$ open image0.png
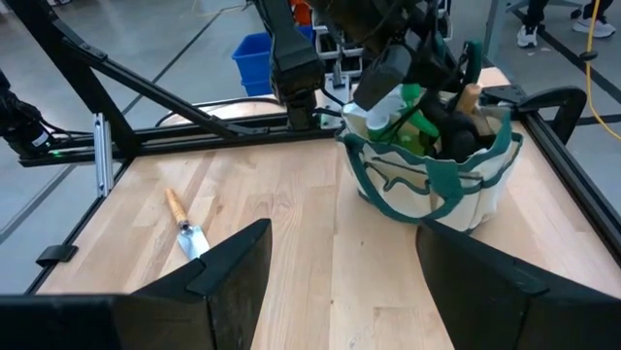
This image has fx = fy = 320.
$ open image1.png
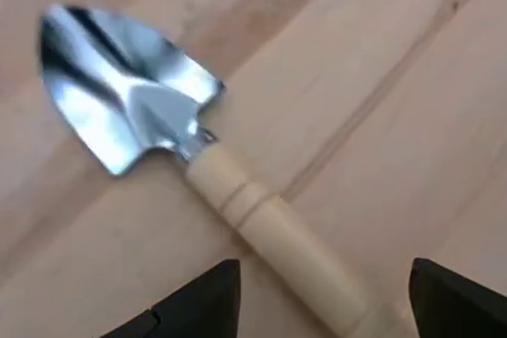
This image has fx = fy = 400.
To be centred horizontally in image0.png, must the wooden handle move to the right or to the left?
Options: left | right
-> left
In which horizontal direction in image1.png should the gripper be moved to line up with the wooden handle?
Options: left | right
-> right
